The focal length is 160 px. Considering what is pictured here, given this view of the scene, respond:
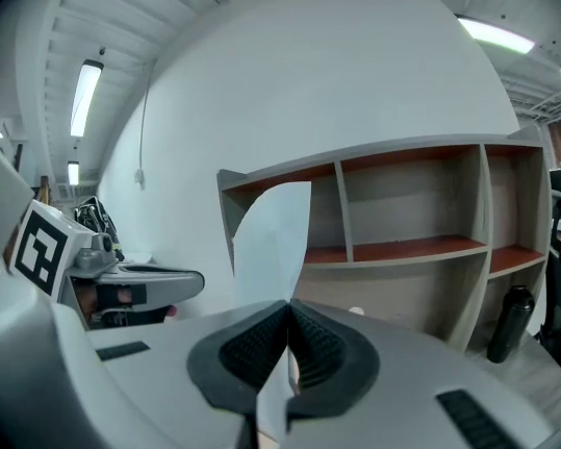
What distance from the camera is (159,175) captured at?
2.713 feet

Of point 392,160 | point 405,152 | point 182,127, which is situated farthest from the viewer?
point 182,127

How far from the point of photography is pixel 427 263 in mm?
317

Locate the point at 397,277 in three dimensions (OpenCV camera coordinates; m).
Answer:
(0.322, 0.149, 0.360)

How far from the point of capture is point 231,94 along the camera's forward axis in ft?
1.739

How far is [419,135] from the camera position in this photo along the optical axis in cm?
29.0

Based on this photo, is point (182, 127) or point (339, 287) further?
point (182, 127)

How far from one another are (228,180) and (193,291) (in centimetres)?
35.4

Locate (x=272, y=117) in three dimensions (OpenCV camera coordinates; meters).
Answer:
(-0.032, -0.356, 0.466)

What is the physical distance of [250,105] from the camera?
1.632 ft

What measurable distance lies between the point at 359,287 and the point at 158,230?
114.5cm

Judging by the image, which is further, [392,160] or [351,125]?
[351,125]

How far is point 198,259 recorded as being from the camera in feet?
2.404

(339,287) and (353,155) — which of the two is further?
(339,287)

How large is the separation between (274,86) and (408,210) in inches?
22.89

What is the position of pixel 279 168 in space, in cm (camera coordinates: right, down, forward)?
(-0.4, -17.0, 46.2)

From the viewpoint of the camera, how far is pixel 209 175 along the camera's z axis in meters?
0.621

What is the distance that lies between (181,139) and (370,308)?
43.07 inches

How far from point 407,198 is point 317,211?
247 millimetres

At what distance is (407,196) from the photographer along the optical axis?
13.03 inches

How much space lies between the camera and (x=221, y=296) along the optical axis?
700 millimetres

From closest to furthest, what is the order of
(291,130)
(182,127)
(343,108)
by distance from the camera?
(343,108), (291,130), (182,127)

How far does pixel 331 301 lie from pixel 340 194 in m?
0.350
